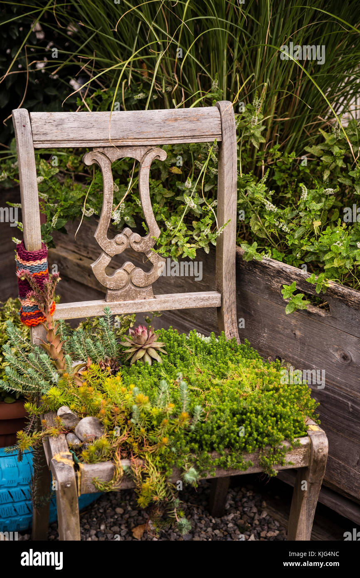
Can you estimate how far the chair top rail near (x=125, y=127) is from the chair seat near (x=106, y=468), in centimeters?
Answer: Close to 65.9 cm.
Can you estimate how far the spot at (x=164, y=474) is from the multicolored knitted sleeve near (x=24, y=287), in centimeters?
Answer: Close to 46.6 cm.
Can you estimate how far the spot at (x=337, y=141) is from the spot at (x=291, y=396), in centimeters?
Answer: Close to 67.7 cm.
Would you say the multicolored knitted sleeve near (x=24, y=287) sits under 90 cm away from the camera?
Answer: Nope.
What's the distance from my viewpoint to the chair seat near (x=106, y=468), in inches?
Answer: Looks like 50.9 in.
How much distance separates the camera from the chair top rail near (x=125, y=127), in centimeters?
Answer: Somewhere near 152.7 cm.
